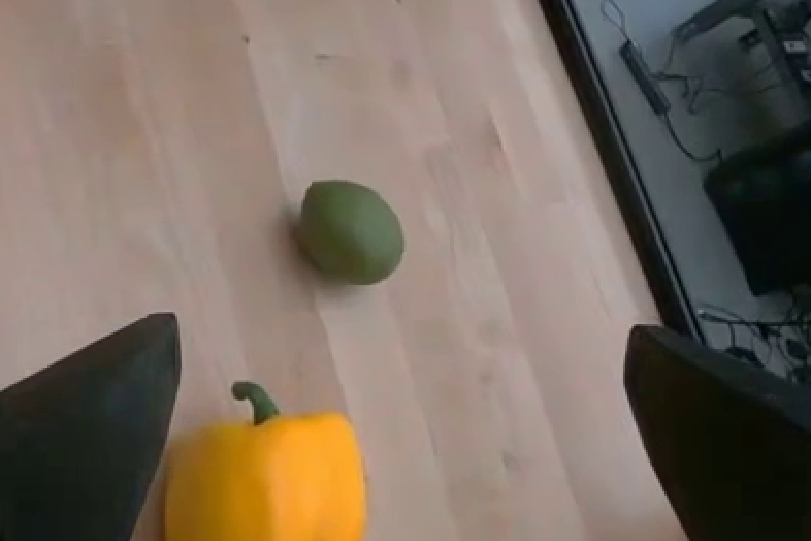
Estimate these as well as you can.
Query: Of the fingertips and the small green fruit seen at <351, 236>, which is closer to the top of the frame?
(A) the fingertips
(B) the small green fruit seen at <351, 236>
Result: B
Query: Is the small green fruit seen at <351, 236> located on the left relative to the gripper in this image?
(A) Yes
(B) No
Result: A
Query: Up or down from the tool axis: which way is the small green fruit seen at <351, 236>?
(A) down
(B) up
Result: A
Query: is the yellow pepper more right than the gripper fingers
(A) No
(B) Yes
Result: A
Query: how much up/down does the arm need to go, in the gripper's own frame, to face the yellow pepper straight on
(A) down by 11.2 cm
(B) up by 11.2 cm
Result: A
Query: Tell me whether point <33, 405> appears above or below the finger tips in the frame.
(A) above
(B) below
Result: B
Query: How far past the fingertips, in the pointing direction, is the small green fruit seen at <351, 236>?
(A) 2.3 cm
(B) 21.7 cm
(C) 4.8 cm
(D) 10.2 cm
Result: B
